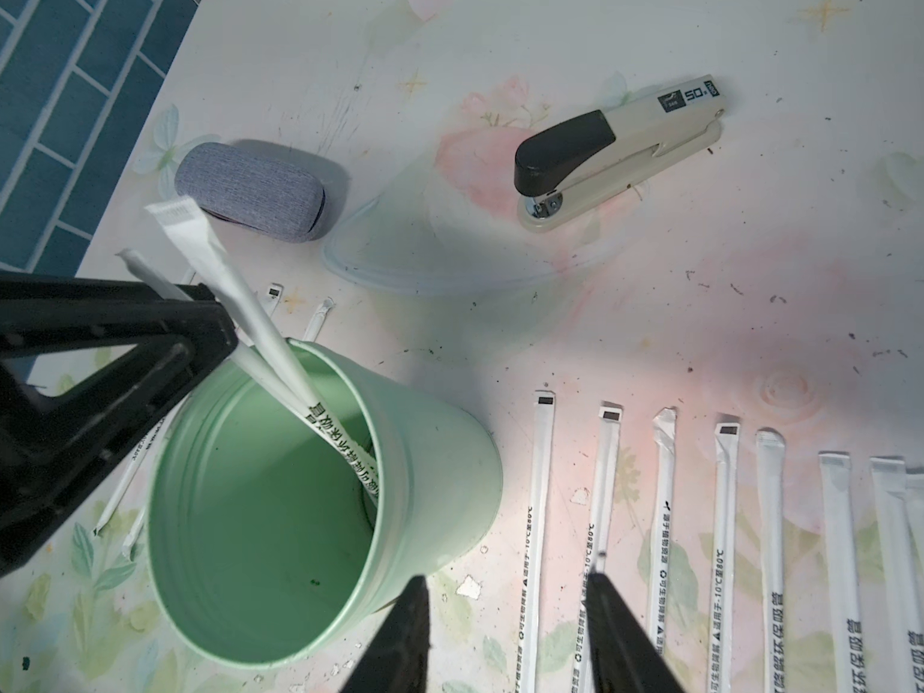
**Question:** In the wrist camera image, does the stapler at (593, 155) need to be moved right or left to be at the mint-green storage cup at (273, 563)?
**Answer:** left

**Question:** If the robot picked up the stapler at (593, 155), would it need to carry it left or right to reach the grey case at (253, 190)?
**Answer:** left

**Question:** If the gripper fingers can only open to 30 millimetres, is the stapler at (593, 155) narrow enough to fit between them? Write 1 for yes and 0 for no.
**Answer:** 0

**Question:** Moving the mint-green storage cup at (273, 563) toward the stapler at (593, 155): up or down, as seen in the picture?
**Answer:** up

**Question:** Is the grey case at (253, 190) a place that the mint-green storage cup at (273, 563) reaches by moving closer to the camera or farther from the camera?
**Answer:** farther

